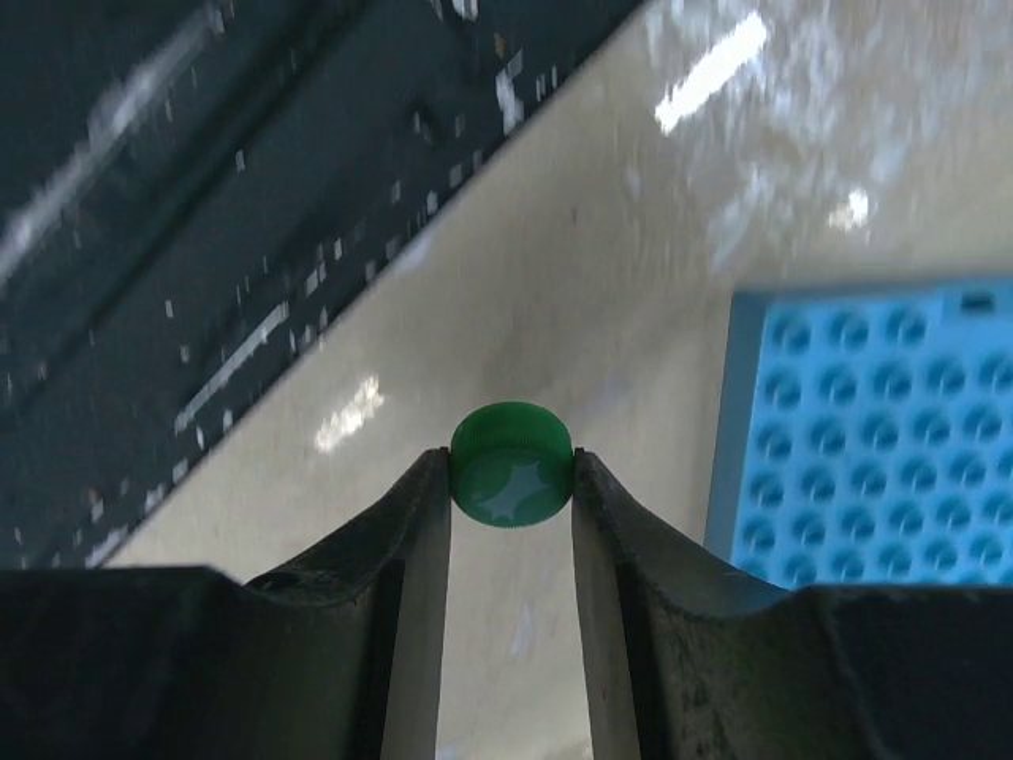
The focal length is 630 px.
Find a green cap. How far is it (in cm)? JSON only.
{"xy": [512, 450], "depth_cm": 12.9}
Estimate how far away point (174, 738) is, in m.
0.03
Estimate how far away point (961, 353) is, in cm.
16.6
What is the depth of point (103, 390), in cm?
15.8
